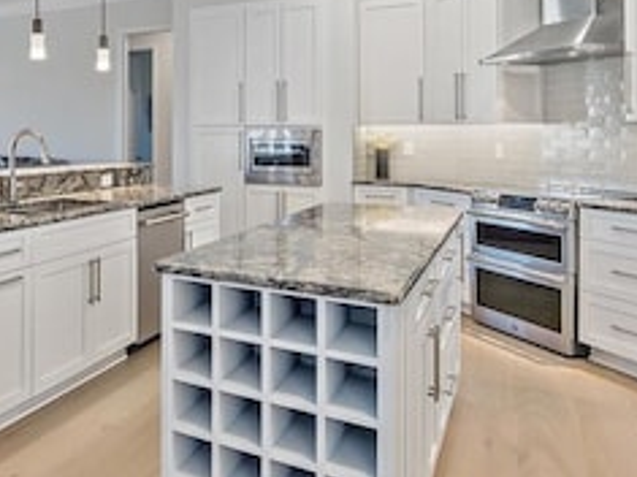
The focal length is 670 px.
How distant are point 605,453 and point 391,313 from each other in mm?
1774

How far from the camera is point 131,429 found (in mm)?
2814

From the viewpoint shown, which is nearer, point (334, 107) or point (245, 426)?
point (245, 426)

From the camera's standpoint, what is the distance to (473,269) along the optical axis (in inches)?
186

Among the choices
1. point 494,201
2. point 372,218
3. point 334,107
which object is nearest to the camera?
point 372,218

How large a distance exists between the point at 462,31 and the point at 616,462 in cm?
295

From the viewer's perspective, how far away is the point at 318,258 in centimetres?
203

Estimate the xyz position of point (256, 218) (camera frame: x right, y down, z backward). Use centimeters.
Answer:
(-58, -19, -574)

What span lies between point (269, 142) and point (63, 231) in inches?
117

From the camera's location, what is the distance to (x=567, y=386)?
3.84 metres

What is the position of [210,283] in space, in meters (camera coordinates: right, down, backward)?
(-0.31, 0.12, -1.85)

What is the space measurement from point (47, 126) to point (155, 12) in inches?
75.1

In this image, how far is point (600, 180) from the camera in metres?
4.80

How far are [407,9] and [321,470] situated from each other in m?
4.19

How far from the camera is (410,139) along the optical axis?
571cm

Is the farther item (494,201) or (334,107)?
(334,107)

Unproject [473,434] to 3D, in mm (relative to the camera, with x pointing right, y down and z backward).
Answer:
(553, 770, -3150)

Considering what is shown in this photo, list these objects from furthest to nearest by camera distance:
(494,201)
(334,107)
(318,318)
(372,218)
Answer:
1. (334,107)
2. (494,201)
3. (372,218)
4. (318,318)

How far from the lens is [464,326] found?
4.79m

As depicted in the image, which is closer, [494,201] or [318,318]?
[318,318]

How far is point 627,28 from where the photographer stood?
4.00 meters

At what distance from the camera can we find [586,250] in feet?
13.5

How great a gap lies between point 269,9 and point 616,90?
2.47 m
